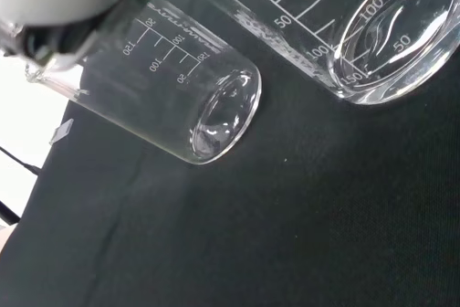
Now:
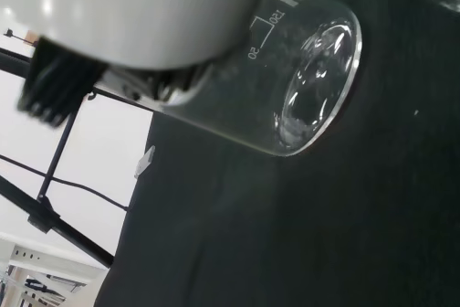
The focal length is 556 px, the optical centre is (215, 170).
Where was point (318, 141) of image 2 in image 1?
[220, 159]
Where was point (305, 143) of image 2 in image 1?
[211, 158]
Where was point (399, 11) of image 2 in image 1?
[287, 81]
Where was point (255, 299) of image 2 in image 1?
[158, 266]
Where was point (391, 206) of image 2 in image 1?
[260, 217]
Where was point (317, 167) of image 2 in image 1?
[216, 178]
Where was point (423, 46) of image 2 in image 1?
[297, 114]
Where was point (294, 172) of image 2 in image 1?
[199, 177]
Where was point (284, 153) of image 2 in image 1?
[195, 161]
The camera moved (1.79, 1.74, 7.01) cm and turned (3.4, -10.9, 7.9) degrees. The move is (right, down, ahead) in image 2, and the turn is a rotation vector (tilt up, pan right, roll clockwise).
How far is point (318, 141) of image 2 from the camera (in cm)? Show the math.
Same point in image 1: (220, 159)
Lens distortion: small
Without the rotation = (220, 159) rotated by (-3.4, 10.9, -7.9) degrees = (328, 184)
Parallax in y = 184 - 141 = 43 px
Pixels from centre = 184 - 170 = 14 px
Depth = (focal length * move down - pixels from centre * move ahead) / parallax = (556 * 1.74 - 14 * 7.01) / 43 = (967.44 - 98.14) / 43 = 869.3 / 43 = 20.2 cm
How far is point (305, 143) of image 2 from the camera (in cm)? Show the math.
Same point in image 1: (211, 158)
Lens distortion: small
Without the rotation = (211, 158) rotated by (-3.4, 10.9, -7.9) degrees = (318, 184)
Parallax in y = 184 - 143 = 41 px
Pixels from centre = 184 - 170 = 14 px
Depth = (focal length * move down - pixels from centre * move ahead) / parallax = (556 * 1.74 - 14 * 7.01) / 41 = (967.44 - 98.14) / 41 = 869.3 / 41 = 21.2 cm
